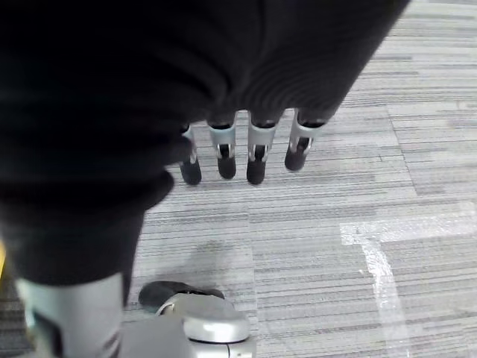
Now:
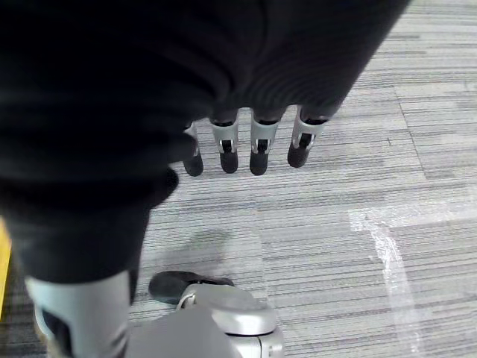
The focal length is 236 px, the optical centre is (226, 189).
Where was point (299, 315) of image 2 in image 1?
[288, 328]
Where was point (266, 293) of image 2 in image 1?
[256, 305]
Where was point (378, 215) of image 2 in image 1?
[369, 230]
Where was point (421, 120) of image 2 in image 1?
[412, 137]
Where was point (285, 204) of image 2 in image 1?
[277, 217]
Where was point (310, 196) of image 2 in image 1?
[302, 209]
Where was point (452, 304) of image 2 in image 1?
[442, 321]
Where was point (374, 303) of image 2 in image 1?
[364, 318]
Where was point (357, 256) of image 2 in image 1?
[347, 269]
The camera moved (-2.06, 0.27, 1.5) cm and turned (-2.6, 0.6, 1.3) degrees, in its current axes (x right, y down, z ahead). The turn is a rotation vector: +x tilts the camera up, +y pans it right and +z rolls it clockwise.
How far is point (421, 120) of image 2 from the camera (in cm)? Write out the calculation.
Same point in image 1: (412, 137)
Lens distortion: small
Corrected for the turn = (412, 137) rotated by (2.6, -0.6, -1.3) degrees = (409, 122)
Shift in x = 409 - 421 = -12 px
Pixels from centre = 409 - 226 = 183 px
Depth = (focal length × move right - pixels from centre × move ahead) / shift = (236 × (-2.06) - 183 × 1.5) / (-12) = (-486.16 - 274.5) / (-12) = -760.66 / (-12) = 63.4 cm
